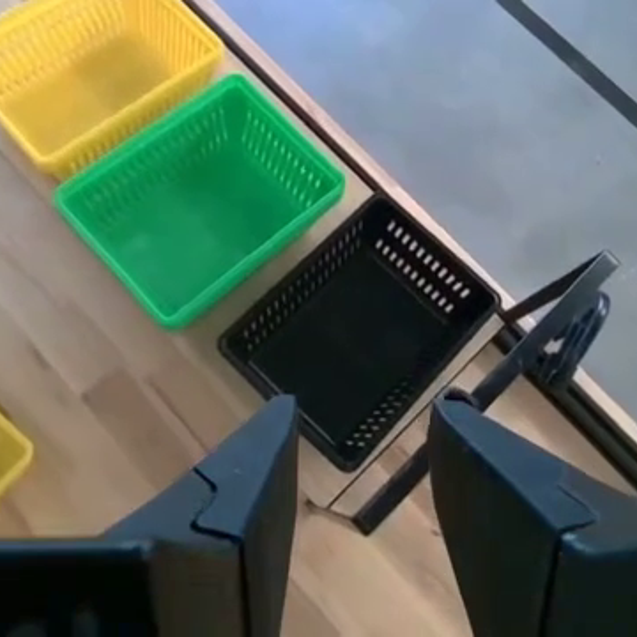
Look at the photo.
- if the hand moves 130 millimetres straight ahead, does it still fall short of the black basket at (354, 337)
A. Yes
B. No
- A. Yes
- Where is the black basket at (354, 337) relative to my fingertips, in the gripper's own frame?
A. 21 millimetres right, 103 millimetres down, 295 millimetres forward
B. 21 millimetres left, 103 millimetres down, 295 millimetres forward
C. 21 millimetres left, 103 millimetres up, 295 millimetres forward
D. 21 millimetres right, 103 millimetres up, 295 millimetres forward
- A. 21 millimetres right, 103 millimetres down, 295 millimetres forward
